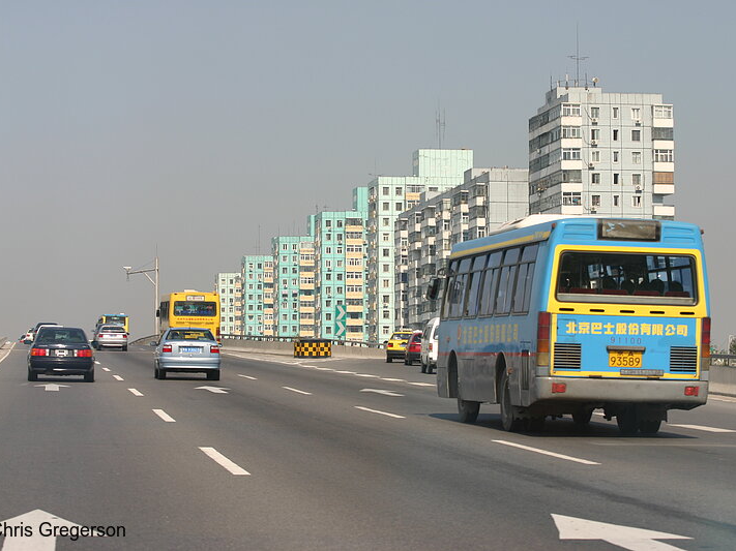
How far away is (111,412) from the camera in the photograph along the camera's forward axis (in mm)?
21275

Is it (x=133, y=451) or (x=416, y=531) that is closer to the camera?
(x=416, y=531)

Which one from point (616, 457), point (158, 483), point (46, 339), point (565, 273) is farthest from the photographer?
point (46, 339)

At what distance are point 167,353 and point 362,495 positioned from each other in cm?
2502

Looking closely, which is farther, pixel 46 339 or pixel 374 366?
pixel 374 366

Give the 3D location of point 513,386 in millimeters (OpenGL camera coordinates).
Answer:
(2114, -1605, -17645)

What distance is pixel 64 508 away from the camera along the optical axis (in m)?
9.65

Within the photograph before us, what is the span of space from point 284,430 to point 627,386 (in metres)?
4.99

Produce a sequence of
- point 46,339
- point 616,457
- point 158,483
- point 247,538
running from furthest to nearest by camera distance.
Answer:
point 46,339 > point 616,457 > point 158,483 > point 247,538

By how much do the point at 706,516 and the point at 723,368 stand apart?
74.9 ft

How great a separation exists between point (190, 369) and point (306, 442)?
19.7 m

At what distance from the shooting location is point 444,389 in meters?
21.7

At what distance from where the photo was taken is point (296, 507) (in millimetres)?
9785

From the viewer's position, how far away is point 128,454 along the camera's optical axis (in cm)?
1405

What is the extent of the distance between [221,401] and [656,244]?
37.0 ft

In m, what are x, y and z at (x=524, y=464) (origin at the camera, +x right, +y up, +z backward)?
(1.69, -2.05, -13.19)

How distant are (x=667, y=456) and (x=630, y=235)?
383 cm

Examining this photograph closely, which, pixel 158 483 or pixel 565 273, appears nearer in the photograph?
pixel 158 483

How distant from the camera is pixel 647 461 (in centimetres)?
1380

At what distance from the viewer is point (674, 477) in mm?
12155

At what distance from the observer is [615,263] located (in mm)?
17090

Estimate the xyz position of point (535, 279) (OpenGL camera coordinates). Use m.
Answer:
(2.36, -0.06, -17.11)

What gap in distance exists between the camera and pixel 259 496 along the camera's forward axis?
10.4 metres
